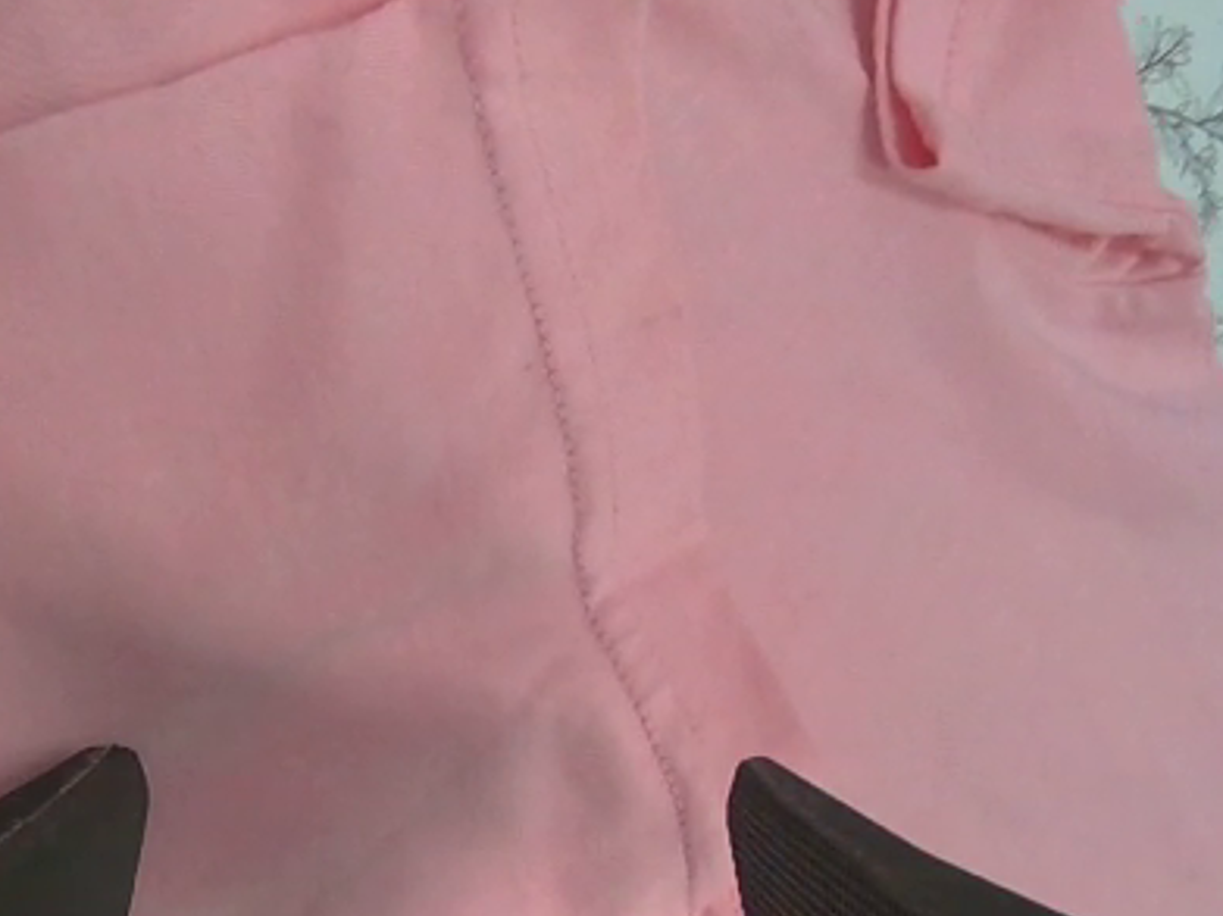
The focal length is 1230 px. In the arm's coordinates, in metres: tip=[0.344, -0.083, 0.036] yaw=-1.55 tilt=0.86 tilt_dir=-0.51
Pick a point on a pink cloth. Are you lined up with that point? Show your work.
Pink cloth: at (455, 361)
Where the gripper would land if it went straight down: (349, 747)
Error right in the image ≈ 0.014 m
Error up in the image ≈ 0.052 m
Image right, in the arm's axes = (cos(yaw), sin(yaw)) = (cos(-1.55), sin(-1.55)) = (0.021, -1.000)
Image up, in the arm's axes = (-sin(yaw), cos(yaw)) = (1.000, 0.021)
Move = error right × image right + error up × image up = 0.014 × (0.021, -1.000) + 0.052 × (1.000, 0.021) = (0.052, -0.013) m
Target = tip + move = (0.344, -0.083) + (0.052, -0.013) = (0.396, -0.096) m
Length of the move = √(0.052² + (-0.013)²) = 0.054 m
Lined up (within 0.02 m)? 0.054 ≥ 0.02, so no
